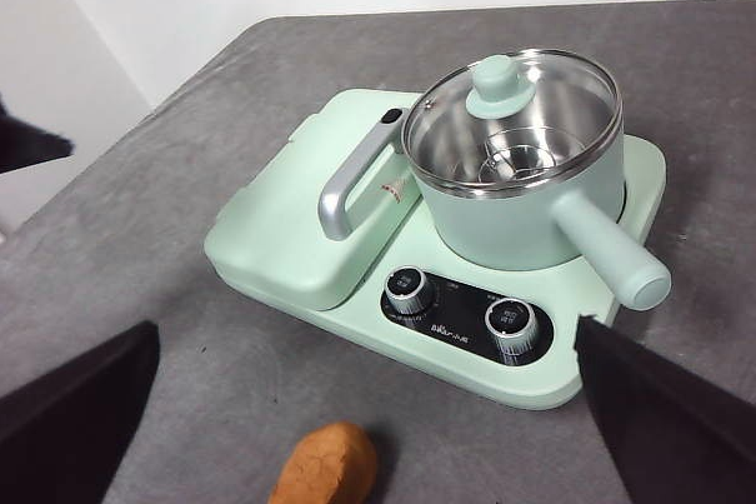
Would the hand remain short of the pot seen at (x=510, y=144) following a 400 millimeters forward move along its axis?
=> no
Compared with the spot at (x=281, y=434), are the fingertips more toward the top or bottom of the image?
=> top
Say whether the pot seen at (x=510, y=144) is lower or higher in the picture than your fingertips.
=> higher
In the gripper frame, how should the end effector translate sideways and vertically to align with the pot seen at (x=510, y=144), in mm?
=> right 110, down 43
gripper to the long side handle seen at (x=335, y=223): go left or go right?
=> left
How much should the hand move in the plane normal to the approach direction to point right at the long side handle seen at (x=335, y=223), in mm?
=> left 25, down 109
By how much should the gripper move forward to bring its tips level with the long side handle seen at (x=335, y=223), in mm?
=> 314
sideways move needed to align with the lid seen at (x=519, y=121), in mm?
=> right 113
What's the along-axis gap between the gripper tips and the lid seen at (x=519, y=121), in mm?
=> 307
